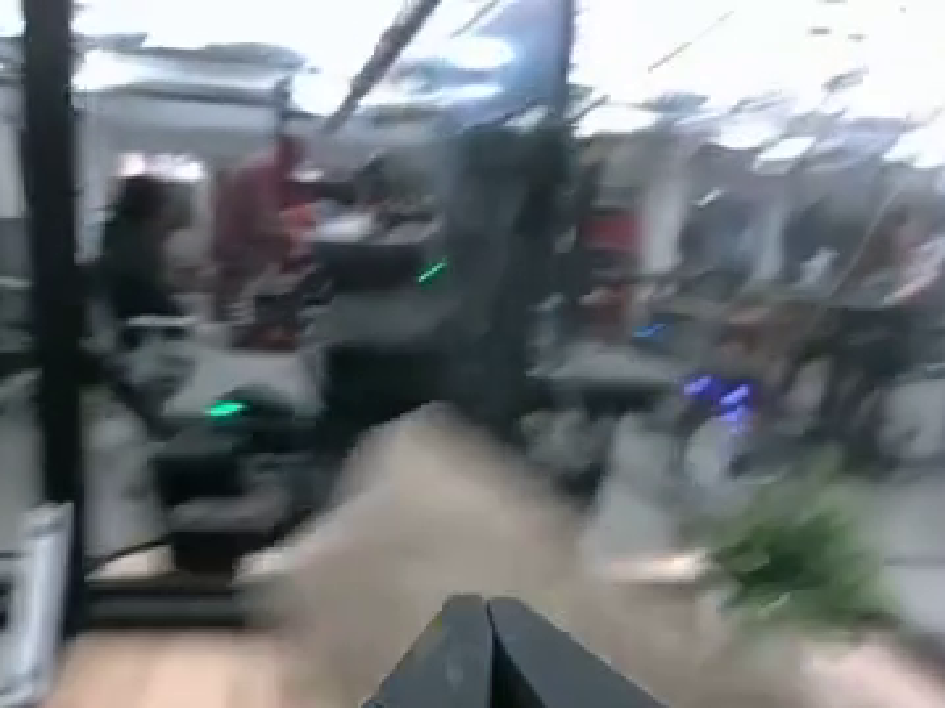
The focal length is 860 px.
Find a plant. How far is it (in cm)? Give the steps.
Location: (796, 556)
Opposite edges: (770, 486), (821, 632)
Apparent span = sqrt((821 - 770)^2 + (632 - 486)^2) = 155 px
Physical span: about 12.3 cm
Distance = focal length * physical span / apparent span = 860 * 12.3 / 155 = 68.2 cm
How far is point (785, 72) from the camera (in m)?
4.093
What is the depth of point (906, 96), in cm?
405.1
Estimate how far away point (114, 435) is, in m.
0.667
